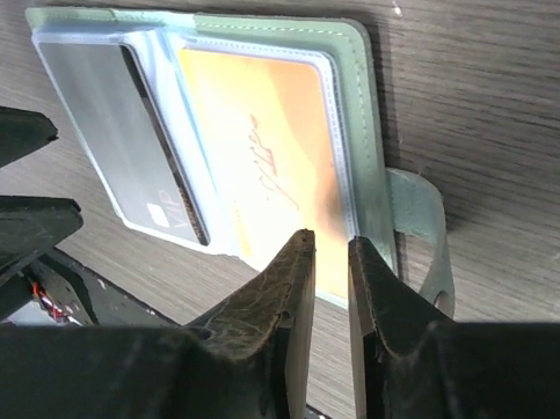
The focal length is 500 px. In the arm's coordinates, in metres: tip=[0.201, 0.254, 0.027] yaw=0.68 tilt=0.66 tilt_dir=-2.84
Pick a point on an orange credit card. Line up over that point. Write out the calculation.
Orange credit card: pixel (256, 95)
Going straight down, the gripper lands at: (341, 232)
Offset right in the image: about -0.028 m
Offset up in the image: about 0.040 m
Image right, in the arm's axes = (cos(yaw), sin(yaw)) = (cos(0.68), sin(0.68)) = (0.778, 0.629)
Image up, in the arm's axes = (-sin(yaw), cos(yaw)) = (-0.629, 0.778)
Move = offset right * image right + offset up * image up = -0.028 * (0.778, 0.629) + 0.040 * (-0.629, 0.778) = (-0.047, 0.014) m
New position = tip + move = (0.201, 0.254) + (-0.047, 0.014) = (0.154, 0.268) m
Distance to move = sqrt((-0.047)^2 + 0.014^2) = 0.049 m
Lined up already (within 0.02 m)? 0.049 >= 0.02, so no
